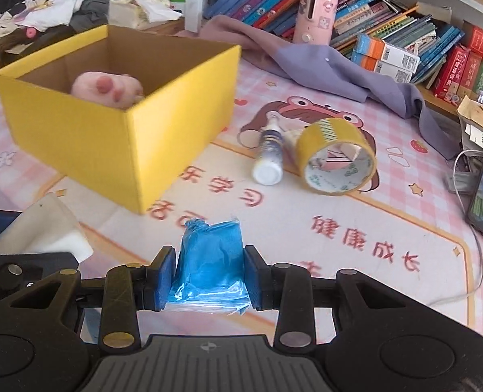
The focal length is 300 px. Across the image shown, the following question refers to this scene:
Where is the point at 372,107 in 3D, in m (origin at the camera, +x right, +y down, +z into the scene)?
(0.271, -0.173, 0.548)

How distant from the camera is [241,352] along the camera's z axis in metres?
0.056

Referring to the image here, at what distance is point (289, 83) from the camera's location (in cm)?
56.1

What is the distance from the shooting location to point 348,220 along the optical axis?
0.324 metres

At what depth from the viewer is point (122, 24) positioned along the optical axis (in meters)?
0.550

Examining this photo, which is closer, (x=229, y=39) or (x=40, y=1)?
(x=229, y=39)

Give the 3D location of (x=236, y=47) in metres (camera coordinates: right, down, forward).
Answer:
(-0.002, -0.184, 0.341)

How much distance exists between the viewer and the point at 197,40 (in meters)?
0.359

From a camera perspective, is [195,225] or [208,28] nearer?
[195,225]

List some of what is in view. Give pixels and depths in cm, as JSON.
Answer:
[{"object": "blue plastic roll", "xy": [210, 256], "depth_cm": 13.0}]

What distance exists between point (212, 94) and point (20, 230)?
0.847 feet

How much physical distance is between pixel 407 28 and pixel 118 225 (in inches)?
27.41

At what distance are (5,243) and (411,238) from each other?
1.265ft

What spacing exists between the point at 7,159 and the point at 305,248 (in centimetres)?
38.7

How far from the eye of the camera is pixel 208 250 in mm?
131

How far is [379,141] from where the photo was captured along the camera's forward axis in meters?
0.458

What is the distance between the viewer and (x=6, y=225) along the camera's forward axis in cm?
13.6

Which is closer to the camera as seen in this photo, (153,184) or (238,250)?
(238,250)
